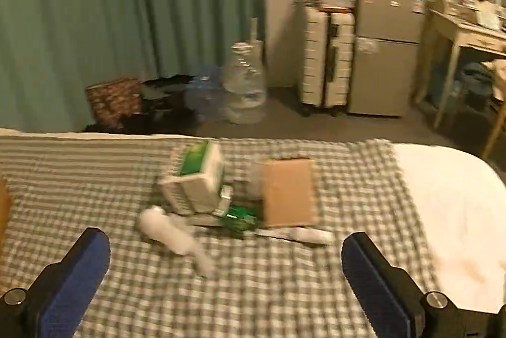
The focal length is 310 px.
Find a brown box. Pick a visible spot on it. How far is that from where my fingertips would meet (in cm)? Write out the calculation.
Where the fingertips would meet: pixel (229, 230), depth ≈ 12.9 cm
Brown box: pixel (287, 190), depth ≈ 45.2 cm
Ahead = object depth − fingertip depth = 45.2 − 12.9 = 32.3 cm
Right of the fingertips ≈ 8.8 cm
Down from the fingertips ≈ 3.1 cm
Total distance = √(ahead² + right² + down²) = √(32.3² + 8.8² + 3.1²) = 33.6 cm
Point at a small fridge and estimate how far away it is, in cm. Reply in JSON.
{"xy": [389, 16], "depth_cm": 142.8}
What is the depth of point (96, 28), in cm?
162.5
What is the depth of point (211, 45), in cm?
216.1
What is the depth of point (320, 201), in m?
0.498
